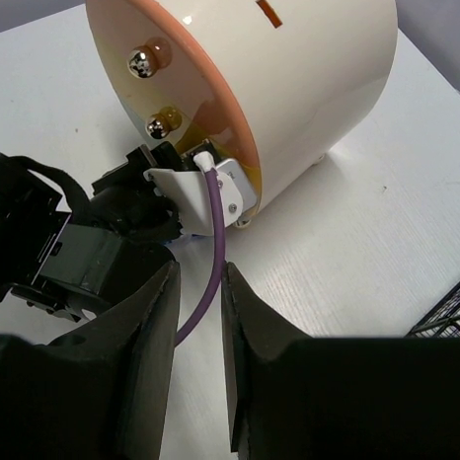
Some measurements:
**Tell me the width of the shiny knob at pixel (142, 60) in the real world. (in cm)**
Roughly 2 cm

